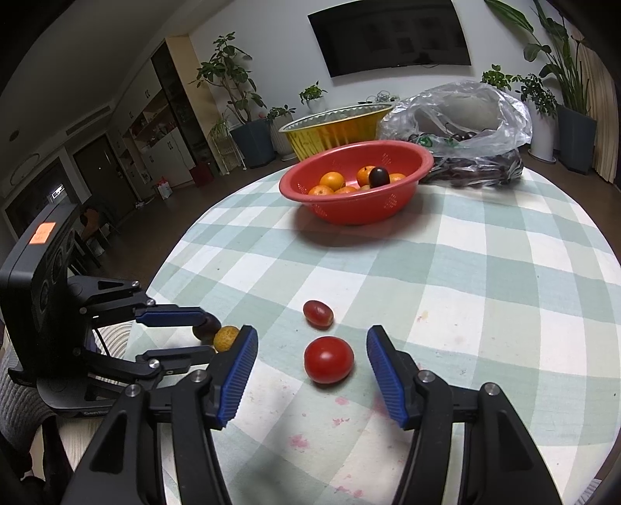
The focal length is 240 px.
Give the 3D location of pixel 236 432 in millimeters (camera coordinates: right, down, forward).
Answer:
(-52, 114, 133)

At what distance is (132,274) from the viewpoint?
1714mm

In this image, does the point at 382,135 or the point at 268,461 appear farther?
the point at 382,135

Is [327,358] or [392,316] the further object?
[392,316]

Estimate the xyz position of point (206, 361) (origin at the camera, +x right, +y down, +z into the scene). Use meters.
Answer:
(-0.079, 0.070, 0.159)

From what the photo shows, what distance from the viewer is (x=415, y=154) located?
0.262 metres

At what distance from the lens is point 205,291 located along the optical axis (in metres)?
0.265

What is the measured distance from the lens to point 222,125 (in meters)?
2.373

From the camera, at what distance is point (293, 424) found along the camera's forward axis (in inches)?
5.14

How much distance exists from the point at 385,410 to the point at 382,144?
0.341 metres

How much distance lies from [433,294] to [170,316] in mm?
212

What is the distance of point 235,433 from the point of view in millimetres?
132

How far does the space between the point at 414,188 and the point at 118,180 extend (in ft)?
19.124

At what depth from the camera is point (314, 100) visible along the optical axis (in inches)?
74.08

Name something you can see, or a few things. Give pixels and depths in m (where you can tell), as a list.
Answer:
- dark plum (379, 176): 0.237 m
- red grape (318, 314): 0.178 m
- clear plastic bag (466, 113)
- red tomato (329, 359): 0.136 m
- red colander bowl (411, 154): 0.272 m

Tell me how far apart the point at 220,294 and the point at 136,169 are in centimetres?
541.0

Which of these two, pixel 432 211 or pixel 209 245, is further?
pixel 209 245

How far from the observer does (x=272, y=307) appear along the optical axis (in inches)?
8.47
